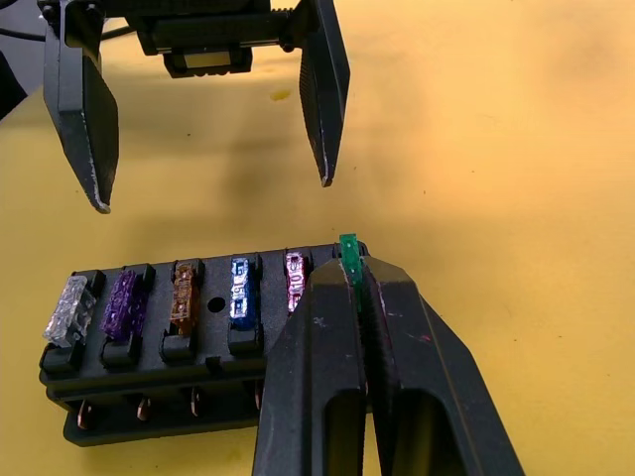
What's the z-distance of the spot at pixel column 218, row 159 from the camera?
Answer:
About 0.194 m from the camera.
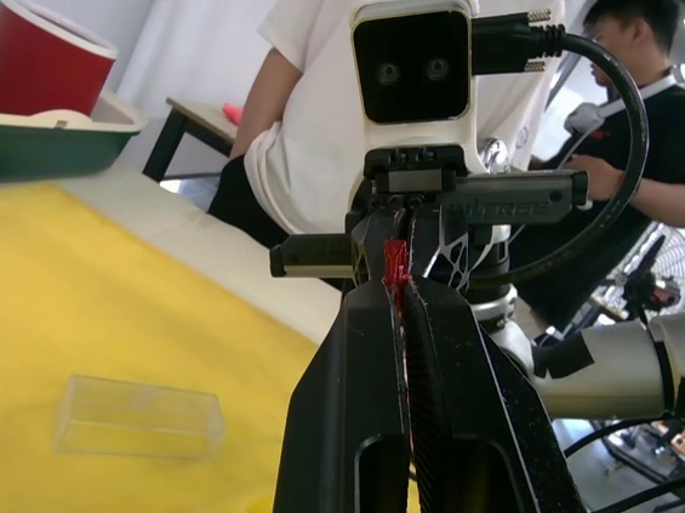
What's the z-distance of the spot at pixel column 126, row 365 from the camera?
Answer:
About 0.341 m from the camera.
